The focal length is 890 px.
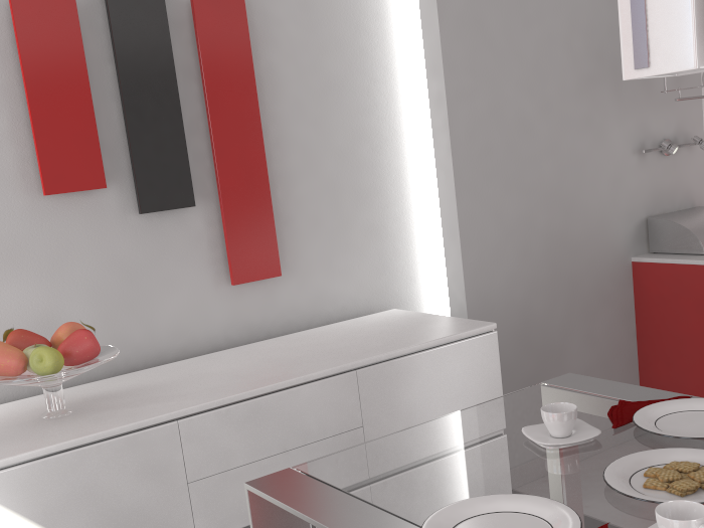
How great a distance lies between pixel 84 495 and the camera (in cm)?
233

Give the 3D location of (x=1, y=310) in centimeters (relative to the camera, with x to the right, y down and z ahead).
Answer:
(-111, 15, 286)

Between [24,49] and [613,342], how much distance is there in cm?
282

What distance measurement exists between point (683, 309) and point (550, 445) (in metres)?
2.80

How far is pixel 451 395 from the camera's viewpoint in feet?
9.88

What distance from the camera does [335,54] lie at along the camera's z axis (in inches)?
138

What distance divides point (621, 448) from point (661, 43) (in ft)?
2.39

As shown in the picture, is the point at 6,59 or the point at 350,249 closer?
the point at 6,59

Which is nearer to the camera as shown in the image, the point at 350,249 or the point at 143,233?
the point at 143,233

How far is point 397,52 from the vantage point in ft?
12.0

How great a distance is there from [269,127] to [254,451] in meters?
1.30

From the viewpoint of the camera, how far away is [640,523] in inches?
46.0

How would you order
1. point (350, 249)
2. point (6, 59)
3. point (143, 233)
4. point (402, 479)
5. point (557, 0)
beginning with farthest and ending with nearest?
point (557, 0) > point (350, 249) > point (143, 233) > point (6, 59) > point (402, 479)

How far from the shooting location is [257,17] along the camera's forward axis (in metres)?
3.31

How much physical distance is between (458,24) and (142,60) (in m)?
1.27

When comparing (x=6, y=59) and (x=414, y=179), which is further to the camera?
(x=414, y=179)

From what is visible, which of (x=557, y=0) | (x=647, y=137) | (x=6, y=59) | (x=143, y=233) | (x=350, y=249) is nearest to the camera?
(x=6, y=59)

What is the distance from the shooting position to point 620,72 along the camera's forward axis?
4102mm

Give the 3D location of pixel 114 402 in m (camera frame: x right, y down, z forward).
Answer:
(-0.70, 0.41, 2.64)

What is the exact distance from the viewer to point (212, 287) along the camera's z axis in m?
3.25

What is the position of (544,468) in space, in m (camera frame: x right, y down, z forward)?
(0.31, 0.33, 1.40)

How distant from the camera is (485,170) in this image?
12.1ft

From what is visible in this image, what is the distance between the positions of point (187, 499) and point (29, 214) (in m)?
1.07
